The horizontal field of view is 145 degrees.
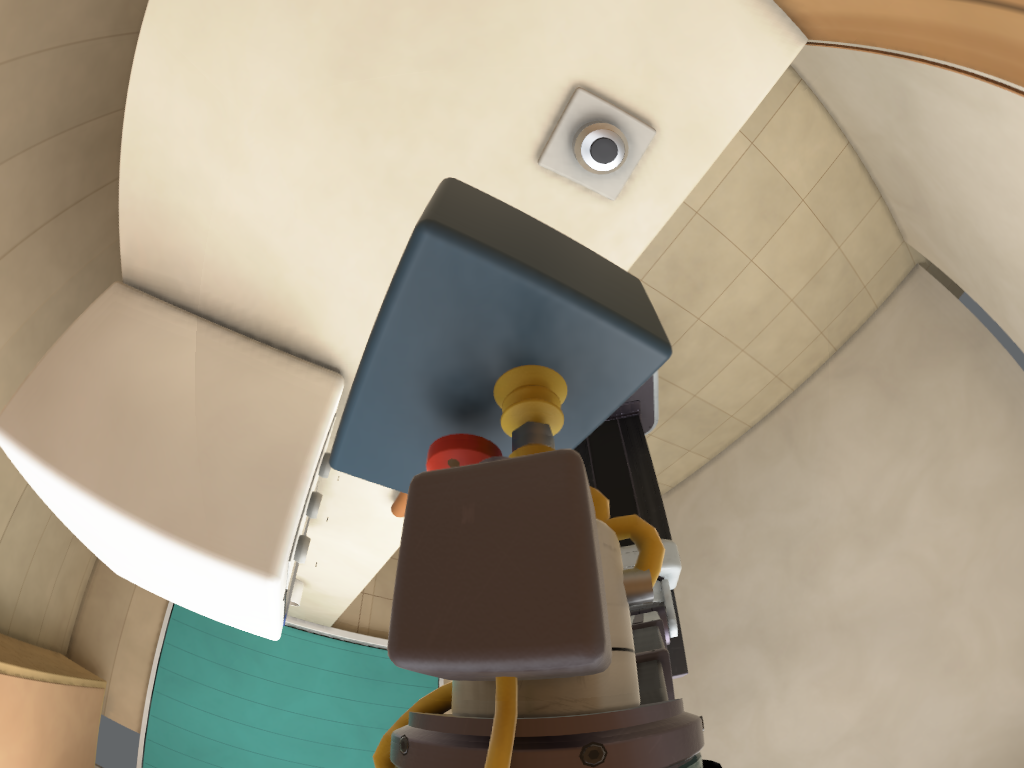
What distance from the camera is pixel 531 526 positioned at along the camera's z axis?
0.187 ft

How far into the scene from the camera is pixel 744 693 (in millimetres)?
1364

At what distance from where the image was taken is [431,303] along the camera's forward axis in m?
0.111

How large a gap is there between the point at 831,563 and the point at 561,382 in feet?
6.745

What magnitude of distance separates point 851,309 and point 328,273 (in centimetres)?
218.9

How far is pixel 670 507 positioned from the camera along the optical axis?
7.974ft

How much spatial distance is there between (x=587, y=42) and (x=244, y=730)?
281.6 cm

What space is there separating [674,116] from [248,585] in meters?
0.648

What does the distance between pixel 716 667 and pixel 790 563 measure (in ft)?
2.274

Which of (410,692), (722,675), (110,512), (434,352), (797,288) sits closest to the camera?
(434,352)

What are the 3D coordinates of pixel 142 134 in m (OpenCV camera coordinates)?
(-0.450, -0.304, 0.273)

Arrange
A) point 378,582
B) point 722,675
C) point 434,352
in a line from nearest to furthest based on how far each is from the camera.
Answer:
1. point 434,352
2. point 722,675
3. point 378,582

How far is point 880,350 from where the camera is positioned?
4.638ft

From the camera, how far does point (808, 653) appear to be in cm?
119.9

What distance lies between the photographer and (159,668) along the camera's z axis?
1185mm

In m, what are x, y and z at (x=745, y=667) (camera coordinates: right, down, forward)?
(1.182, 1.435, 1.446)

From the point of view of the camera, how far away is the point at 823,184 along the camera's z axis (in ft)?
3.599

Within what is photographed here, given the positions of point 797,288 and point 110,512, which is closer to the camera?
point 110,512

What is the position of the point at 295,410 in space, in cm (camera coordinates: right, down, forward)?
(-27.5, 3.4, 46.2)

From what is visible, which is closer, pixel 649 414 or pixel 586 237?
pixel 586 237

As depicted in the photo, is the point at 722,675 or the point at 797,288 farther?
the point at 722,675

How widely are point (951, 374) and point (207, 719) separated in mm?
4012

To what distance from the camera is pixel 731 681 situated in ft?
4.811
